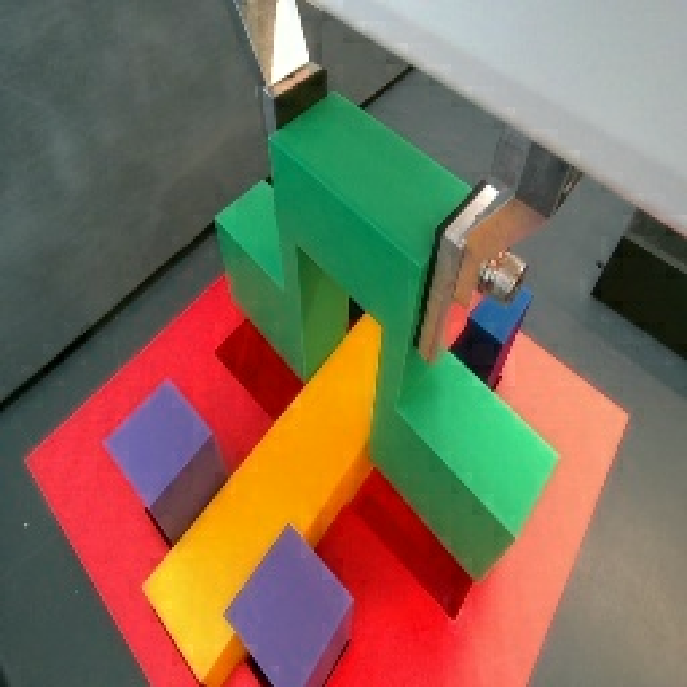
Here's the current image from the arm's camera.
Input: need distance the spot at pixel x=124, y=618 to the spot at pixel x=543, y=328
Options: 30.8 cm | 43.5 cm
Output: 30.8 cm
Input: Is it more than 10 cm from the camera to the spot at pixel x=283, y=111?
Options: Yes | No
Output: Yes
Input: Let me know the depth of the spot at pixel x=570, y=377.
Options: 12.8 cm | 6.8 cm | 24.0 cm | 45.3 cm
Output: 24.0 cm
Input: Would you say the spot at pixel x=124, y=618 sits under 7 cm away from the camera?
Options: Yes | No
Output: No
